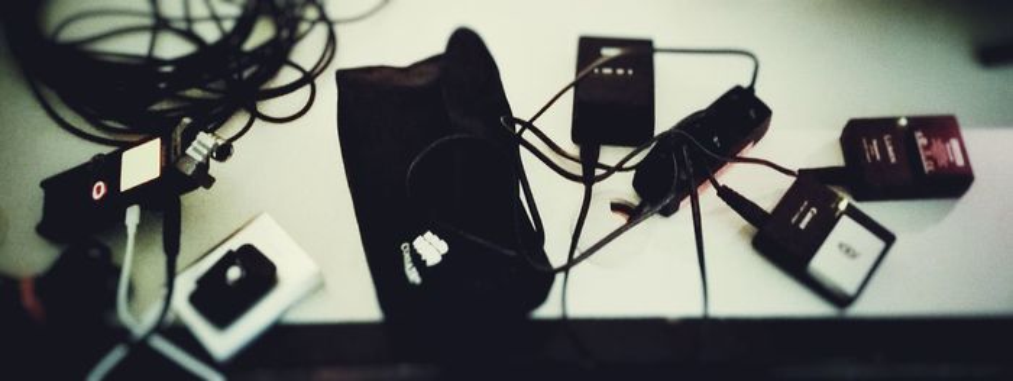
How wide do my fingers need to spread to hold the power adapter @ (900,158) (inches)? About 2.3in.
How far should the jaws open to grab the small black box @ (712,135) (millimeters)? About 42mm.
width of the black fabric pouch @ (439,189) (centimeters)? About 12.3cm.
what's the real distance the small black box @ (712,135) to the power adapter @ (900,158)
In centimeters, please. About 13.7cm.
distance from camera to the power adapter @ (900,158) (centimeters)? About 59.4cm.
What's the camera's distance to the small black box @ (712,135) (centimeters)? About 59.8cm.
